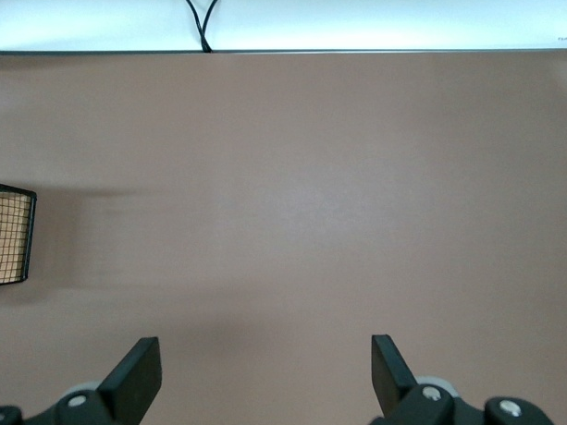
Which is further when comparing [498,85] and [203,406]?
[498,85]

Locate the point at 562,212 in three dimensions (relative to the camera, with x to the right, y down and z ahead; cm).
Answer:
(52.9, -0.1, 66.2)

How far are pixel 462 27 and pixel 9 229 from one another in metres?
0.892

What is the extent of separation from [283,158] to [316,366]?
37.7 centimetres

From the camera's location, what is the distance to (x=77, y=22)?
0.657 meters

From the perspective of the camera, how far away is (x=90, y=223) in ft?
2.091

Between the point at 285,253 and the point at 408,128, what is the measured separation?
0.328 meters

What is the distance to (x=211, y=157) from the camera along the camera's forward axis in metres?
0.653

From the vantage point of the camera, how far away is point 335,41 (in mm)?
670

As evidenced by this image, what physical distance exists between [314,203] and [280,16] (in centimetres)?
35.9

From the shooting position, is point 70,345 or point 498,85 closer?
point 70,345

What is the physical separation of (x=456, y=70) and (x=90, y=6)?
0.697 metres

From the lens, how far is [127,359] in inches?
5.06

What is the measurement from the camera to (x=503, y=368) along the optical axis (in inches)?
25.13

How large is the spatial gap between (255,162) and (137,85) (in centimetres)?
26.1

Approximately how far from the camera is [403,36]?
672 millimetres

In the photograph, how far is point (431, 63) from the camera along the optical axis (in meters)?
0.678

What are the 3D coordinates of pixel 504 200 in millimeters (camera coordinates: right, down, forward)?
(416, -22, 661)

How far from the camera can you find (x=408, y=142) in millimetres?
665

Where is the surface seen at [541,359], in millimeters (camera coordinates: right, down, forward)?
(472, 270, 641)
